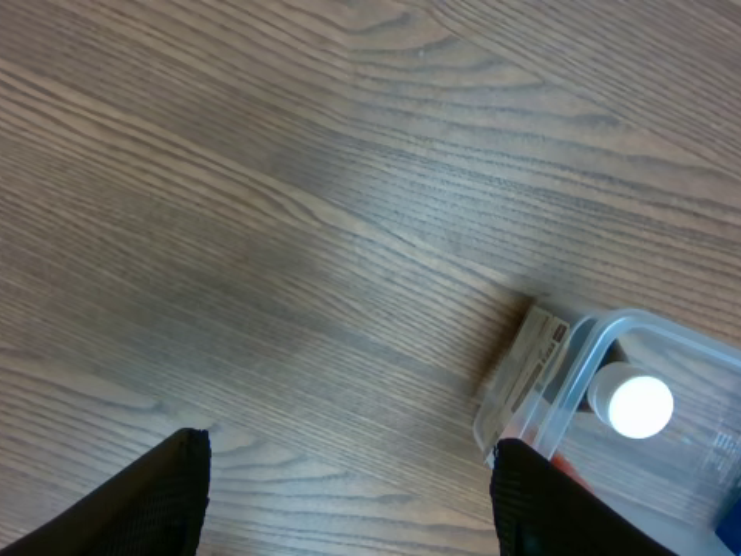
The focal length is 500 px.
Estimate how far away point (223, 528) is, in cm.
34.2
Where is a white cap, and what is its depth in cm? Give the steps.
Pixel: (630, 399)
Endpoints: (616, 429), (644, 374)
Size in the image = √((644 - 616)² + (429 - 374)²) = 62 px
Actual size ≈ 2.7 cm
Distance from the camera = focal length · actual size / size in the image = 500 · 2.7 / 62 = 21.8 cm
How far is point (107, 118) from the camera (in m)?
0.294
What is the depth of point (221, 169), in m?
0.303
